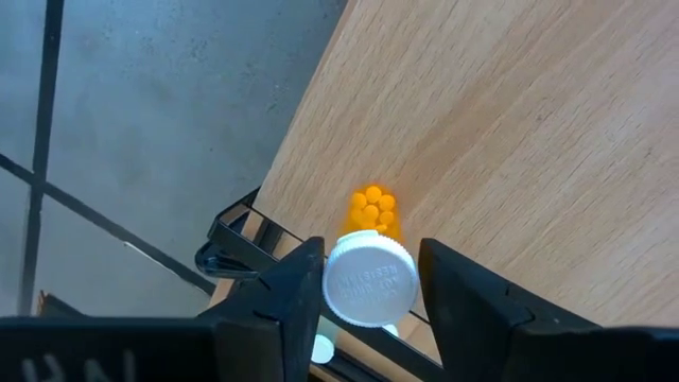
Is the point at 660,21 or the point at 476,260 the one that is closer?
the point at 660,21

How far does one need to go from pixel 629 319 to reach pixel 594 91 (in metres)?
0.096

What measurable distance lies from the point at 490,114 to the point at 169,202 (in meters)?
1.368

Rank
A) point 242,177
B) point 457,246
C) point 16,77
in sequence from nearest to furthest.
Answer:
point 457,246 < point 242,177 < point 16,77

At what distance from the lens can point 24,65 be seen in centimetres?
129.3

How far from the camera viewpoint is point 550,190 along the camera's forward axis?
0.131 m

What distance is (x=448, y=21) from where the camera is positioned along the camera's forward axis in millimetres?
119

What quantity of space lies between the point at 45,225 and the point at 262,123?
128.5 cm

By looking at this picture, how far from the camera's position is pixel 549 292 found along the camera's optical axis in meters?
0.145

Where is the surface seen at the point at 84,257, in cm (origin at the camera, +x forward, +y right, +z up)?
(156.7, -118.9, -29.2)

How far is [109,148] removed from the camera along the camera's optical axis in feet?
4.215

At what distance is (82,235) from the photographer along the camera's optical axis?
1518mm

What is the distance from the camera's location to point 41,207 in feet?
5.060

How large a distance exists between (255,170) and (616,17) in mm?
1103

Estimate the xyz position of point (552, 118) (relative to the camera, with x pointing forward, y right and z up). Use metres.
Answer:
(0.123, 0.075, 0.027)

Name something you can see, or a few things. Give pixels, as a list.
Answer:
- orange bottle [370, 223]

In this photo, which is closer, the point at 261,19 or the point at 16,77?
the point at 261,19

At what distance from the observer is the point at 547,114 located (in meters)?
0.122
